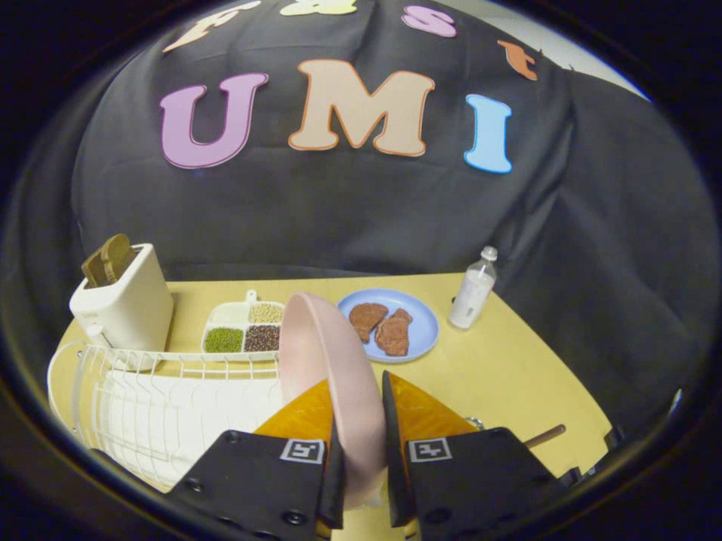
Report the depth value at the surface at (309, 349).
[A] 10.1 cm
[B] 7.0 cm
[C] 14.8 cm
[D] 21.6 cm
[D]
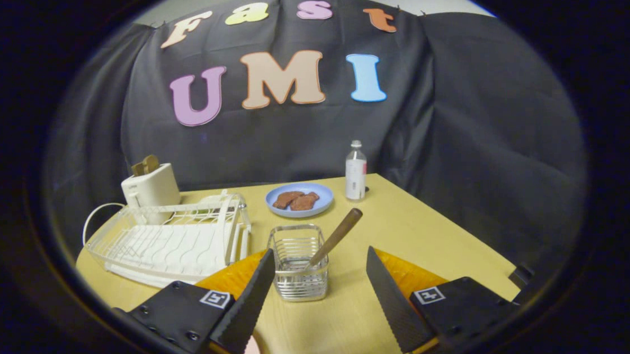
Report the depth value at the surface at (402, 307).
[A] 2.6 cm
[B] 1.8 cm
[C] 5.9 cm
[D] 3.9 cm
[C]
